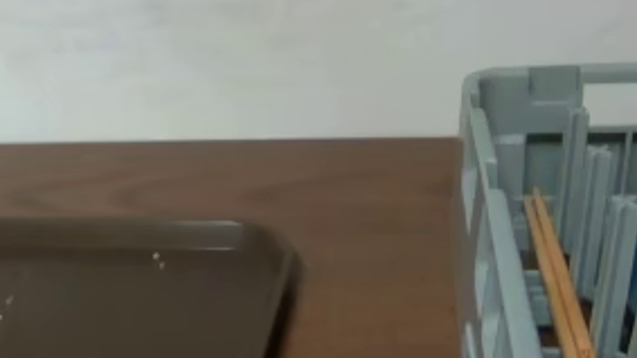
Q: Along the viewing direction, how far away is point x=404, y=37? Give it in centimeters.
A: 58 cm.
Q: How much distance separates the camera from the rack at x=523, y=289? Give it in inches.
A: 10 in.
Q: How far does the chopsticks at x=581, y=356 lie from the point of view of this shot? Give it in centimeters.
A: 33 cm.
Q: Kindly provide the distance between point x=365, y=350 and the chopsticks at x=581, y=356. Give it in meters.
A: 0.11 m.
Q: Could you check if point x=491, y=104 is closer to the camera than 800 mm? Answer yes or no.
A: Yes.
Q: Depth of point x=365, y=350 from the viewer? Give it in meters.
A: 0.38 m.
